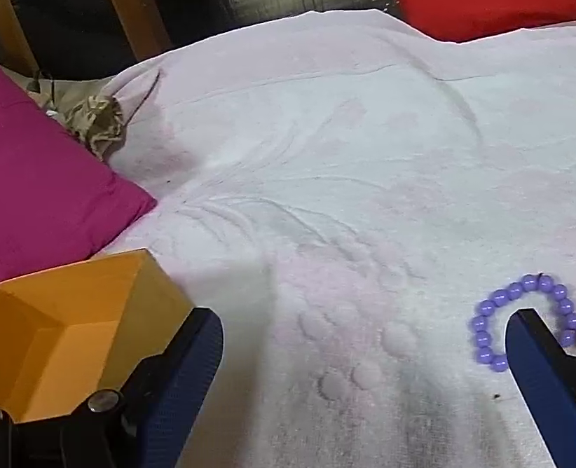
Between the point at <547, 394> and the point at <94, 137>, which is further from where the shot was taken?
point at <94, 137>
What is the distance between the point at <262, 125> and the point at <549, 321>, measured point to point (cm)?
36
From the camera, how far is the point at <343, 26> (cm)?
49
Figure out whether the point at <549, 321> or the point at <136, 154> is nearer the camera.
point at <549, 321>
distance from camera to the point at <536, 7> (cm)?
53
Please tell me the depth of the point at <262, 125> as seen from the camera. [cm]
47
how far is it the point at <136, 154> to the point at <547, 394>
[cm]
52
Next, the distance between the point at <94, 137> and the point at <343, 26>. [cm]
34
